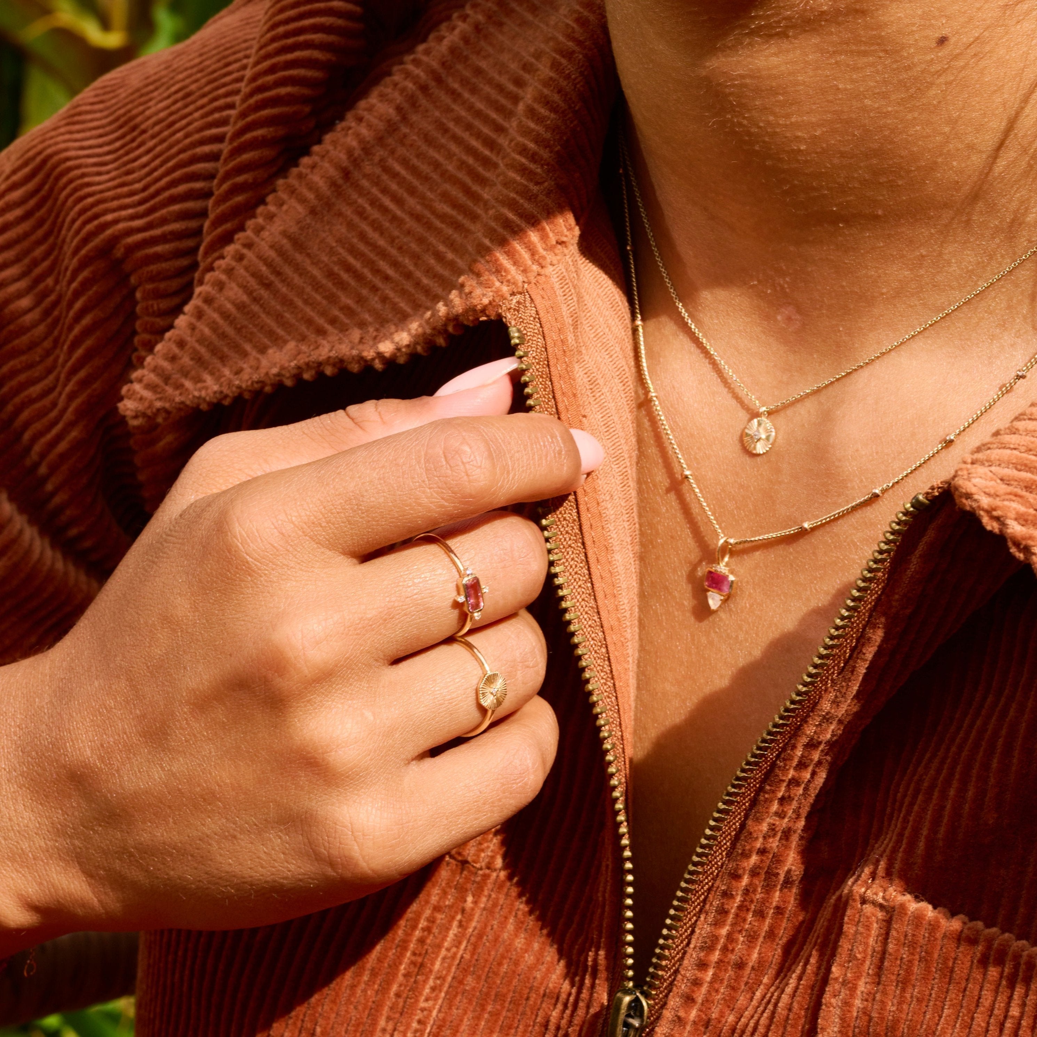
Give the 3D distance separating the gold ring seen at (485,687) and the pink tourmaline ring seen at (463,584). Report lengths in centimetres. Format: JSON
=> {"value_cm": 2.1}
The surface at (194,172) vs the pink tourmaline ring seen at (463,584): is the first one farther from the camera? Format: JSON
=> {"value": true}
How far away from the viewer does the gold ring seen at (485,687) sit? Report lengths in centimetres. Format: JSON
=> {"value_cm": 31.6}
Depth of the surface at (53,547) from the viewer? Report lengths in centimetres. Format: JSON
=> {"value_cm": 43.4}
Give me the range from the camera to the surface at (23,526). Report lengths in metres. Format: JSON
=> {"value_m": 0.422}
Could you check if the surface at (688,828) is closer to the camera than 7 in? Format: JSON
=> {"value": false}
